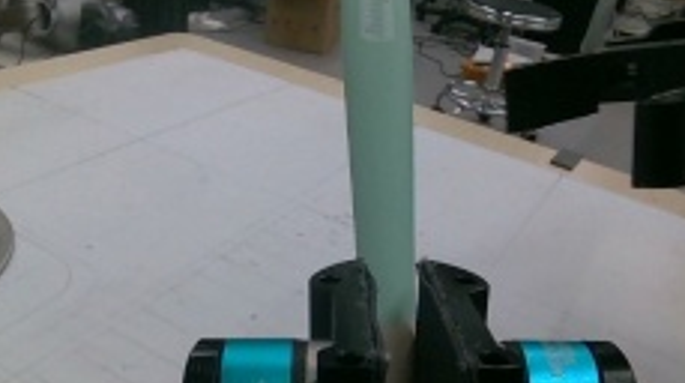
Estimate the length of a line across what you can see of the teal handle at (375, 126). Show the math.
Real span ≈ 1.1 cm
Endpoints: (347, 127), (409, 126)
Apparent span = √((409 - 347)² + (127 - 126)²) = 62 px
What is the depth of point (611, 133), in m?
2.526
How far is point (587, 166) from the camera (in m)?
0.576
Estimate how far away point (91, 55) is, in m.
0.578
